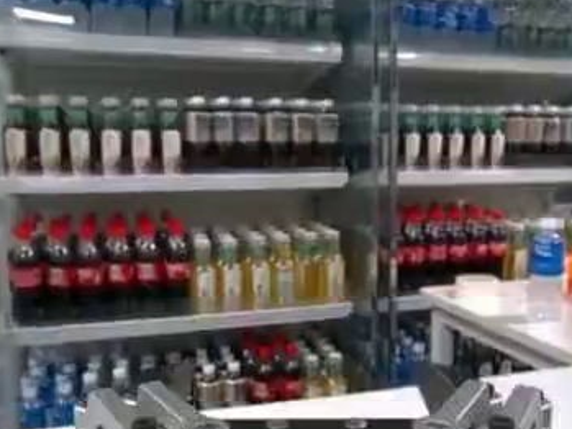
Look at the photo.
Input: Figure out whether the point at column 2, row 138 or the point at column 153, row 221 is nearer the camera. Answer in a sentence.
Output: The nearer to the camera, of the point at column 153, row 221 and the point at column 2, row 138, is the point at column 2, row 138.
Input: In this picture, how far from the camera is the point at column 297, row 143? In metres, please. Answer in a sentence.
Output: In this image, the depth of the point at column 297, row 143 is roughly 1.48m.
Input: What is the depth value of the point at column 528, row 120? In metres, please. Answer in a sentence.
Output: In camera coordinates, the point at column 528, row 120 has a depth of 1.70m.
Input: Can you measure the point at column 371, row 231 to the point at column 297, row 143? In metres, please. Answer in a sentence.
Output: The direct distance between the point at column 371, row 231 and the point at column 297, row 143 works out to 0.32m.
Input: At what distance from the camera does the point at column 453, row 23 appear? In metres, please. Answer in a sentence.
Output: The point at column 453, row 23 sits 1.63m from the camera.
Input: How far does the camera sit from the point at column 371, row 231? In metres, please. Answer in a sentence.
Output: The range from the camera to the point at column 371, row 231 is 1.39m.
Input: What distance is the point at column 49, row 419 from the camera at? In metres, please. Answer in a sentence.
Output: Looking through the camera, the point at column 49, row 419 is about 1.27m away.
